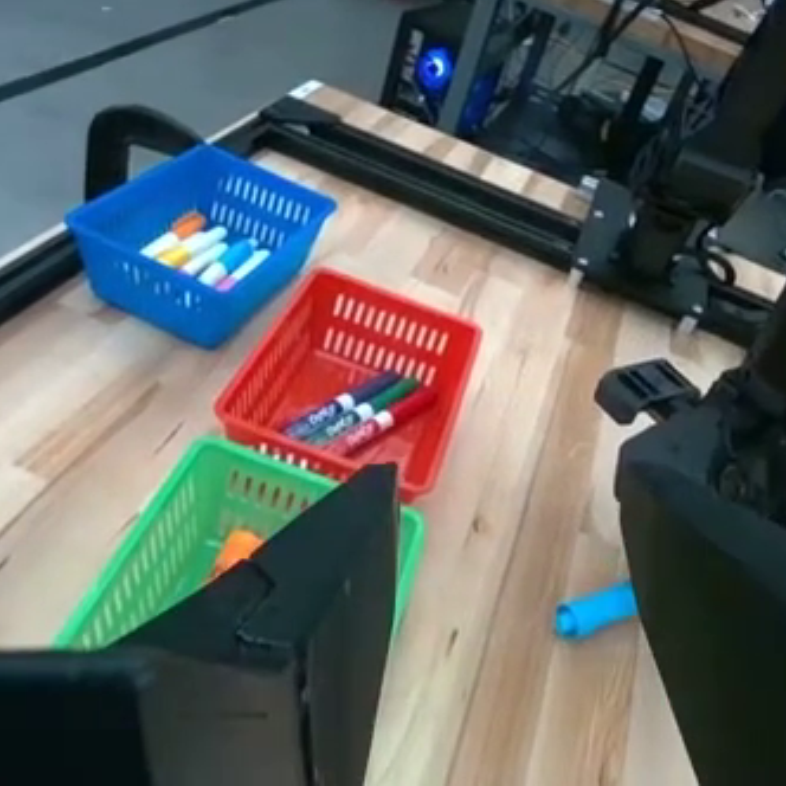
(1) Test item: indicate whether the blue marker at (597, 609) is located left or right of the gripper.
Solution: right
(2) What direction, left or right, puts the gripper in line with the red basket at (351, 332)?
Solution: left
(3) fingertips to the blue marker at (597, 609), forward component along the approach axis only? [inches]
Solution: 9.2
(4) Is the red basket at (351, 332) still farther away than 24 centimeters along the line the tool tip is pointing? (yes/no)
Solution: Yes.
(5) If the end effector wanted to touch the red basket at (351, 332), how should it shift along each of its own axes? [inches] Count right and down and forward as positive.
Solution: (-2.9, 3.7, 14.9)
